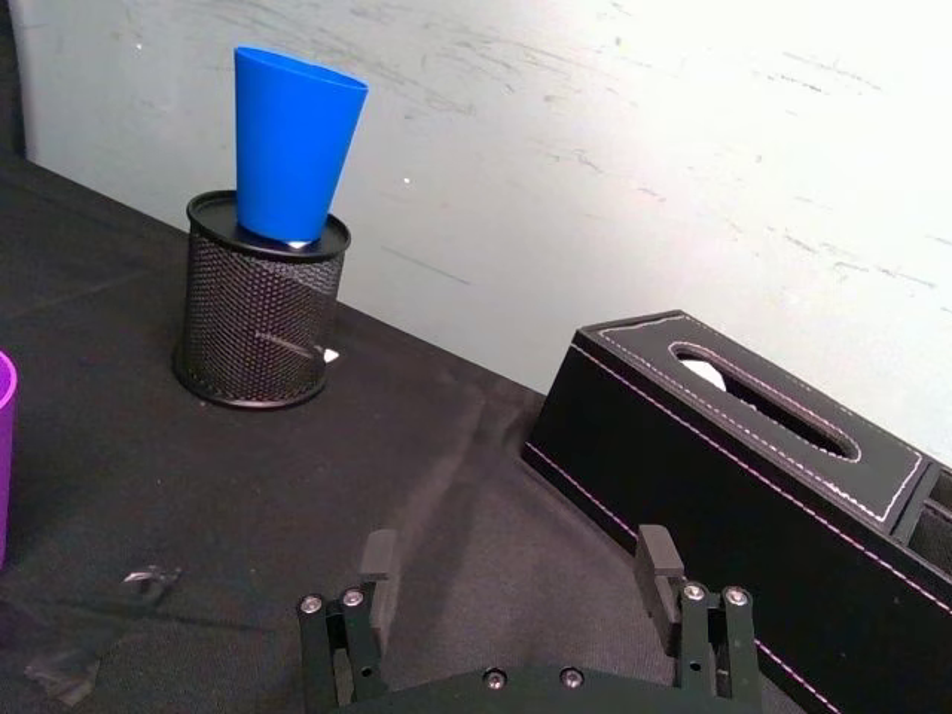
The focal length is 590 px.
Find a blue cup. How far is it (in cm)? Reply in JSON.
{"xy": [299, 107], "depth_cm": 26.0}
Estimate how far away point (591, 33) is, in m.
0.567
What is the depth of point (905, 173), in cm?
52.2
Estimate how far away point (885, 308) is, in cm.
56.7
